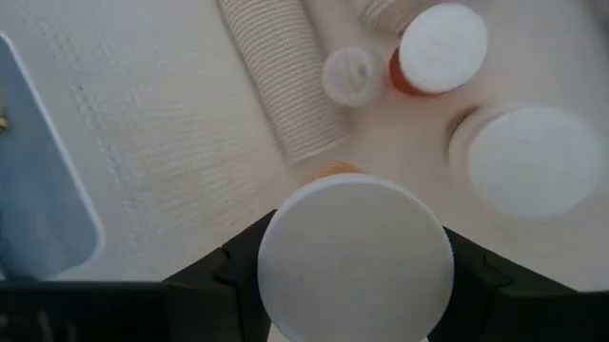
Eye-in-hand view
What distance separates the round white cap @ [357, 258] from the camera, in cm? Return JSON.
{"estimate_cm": 7.3}
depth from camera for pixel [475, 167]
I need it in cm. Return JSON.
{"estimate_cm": 14.3}
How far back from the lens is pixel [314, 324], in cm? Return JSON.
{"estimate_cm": 7.4}
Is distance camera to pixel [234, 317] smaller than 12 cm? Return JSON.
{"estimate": true}
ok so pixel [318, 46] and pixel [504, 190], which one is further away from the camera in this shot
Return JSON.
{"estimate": "pixel [318, 46]"}
